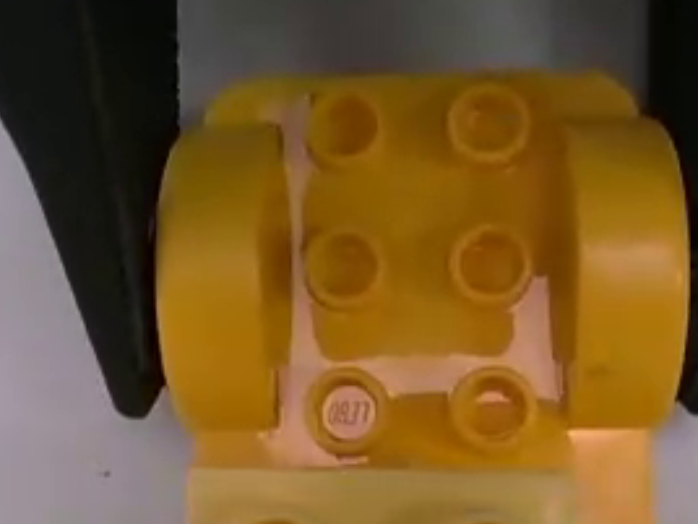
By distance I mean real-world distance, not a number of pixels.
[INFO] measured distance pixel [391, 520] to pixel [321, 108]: 4.9 cm
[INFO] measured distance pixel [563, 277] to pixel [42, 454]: 7.4 cm
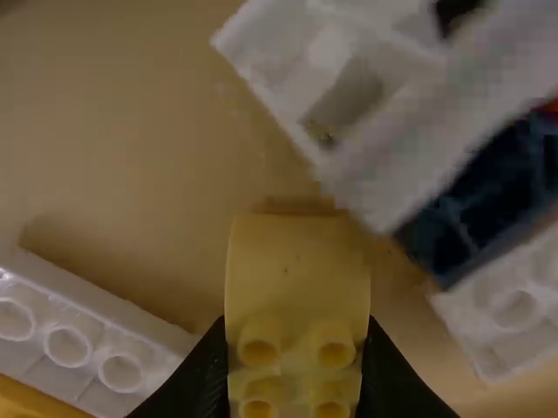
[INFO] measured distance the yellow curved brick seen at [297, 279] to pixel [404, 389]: 2.9 cm
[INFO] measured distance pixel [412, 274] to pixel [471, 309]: 1.6 cm
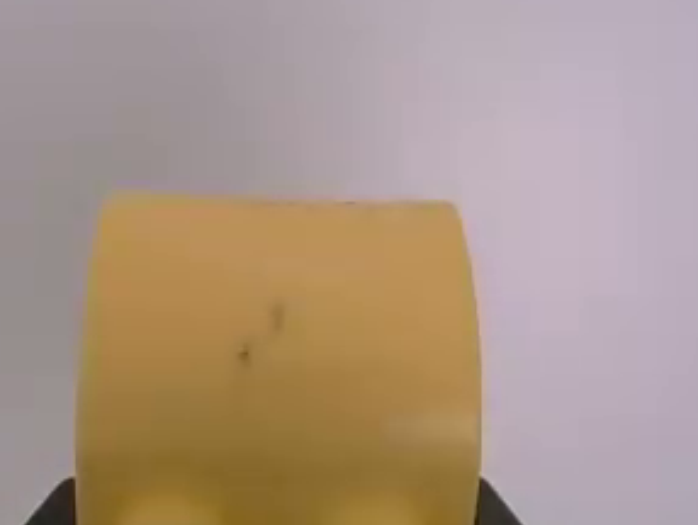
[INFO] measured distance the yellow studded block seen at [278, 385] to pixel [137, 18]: 13.7 cm
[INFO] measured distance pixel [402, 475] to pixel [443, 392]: 0.7 cm
